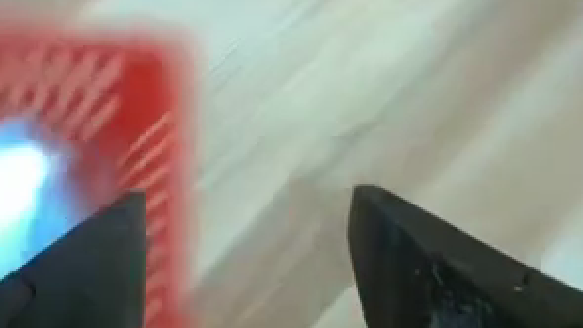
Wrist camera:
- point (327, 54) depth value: 238 mm.
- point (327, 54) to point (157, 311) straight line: 117 mm.
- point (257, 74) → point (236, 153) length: 30 mm.
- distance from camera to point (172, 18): 222 mm.
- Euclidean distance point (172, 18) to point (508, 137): 133 mm.
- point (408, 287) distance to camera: 89 mm.
